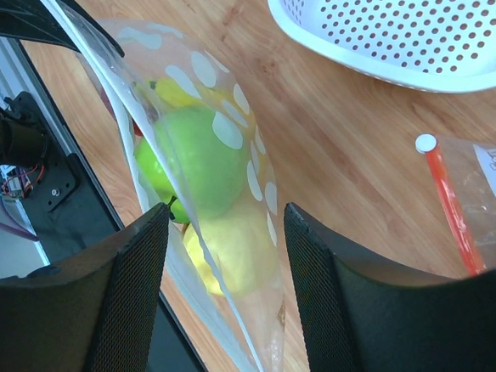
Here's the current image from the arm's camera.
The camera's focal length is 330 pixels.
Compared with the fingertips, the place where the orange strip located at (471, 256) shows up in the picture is lower.
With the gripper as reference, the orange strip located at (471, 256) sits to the right.
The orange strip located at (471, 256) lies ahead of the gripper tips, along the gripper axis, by 0.027 metres.
